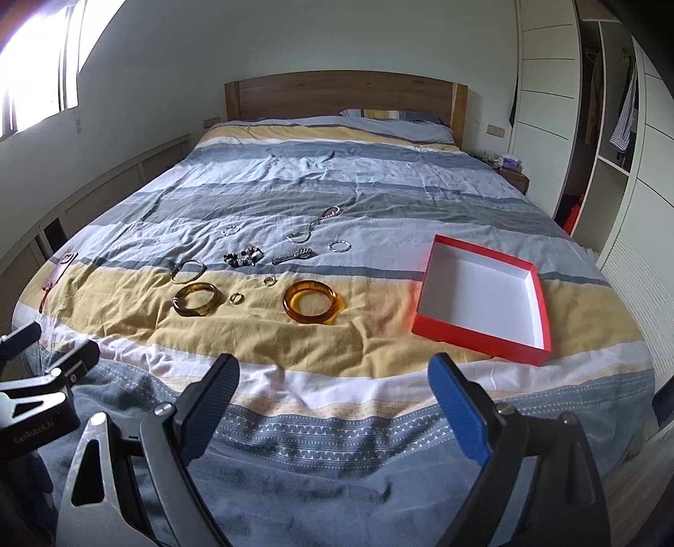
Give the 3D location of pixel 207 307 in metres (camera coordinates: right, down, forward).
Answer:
(-0.182, 0.035, 0.345)

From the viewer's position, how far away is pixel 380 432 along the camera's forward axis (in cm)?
21.3

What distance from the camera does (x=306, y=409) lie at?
240 millimetres

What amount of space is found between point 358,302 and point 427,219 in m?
0.315

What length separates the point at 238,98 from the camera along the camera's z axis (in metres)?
1.544

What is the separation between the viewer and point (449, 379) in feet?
0.302

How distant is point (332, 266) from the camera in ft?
1.406

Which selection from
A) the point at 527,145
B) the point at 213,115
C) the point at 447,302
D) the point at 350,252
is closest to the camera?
the point at 447,302

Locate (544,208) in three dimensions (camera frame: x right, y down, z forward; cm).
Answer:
(144.2, -51.1, 127.8)

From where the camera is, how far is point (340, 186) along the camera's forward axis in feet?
2.365

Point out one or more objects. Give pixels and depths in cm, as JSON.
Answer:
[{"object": "bed", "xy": [337, 176], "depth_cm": 78.8}]

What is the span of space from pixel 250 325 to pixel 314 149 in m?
1.077

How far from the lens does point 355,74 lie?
140.3 cm

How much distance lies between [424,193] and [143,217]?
0.838m

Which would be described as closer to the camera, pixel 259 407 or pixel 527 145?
pixel 259 407

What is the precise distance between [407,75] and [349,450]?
208.2 cm

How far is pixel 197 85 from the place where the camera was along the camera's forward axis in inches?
57.14

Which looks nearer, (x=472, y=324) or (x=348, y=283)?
(x=472, y=324)
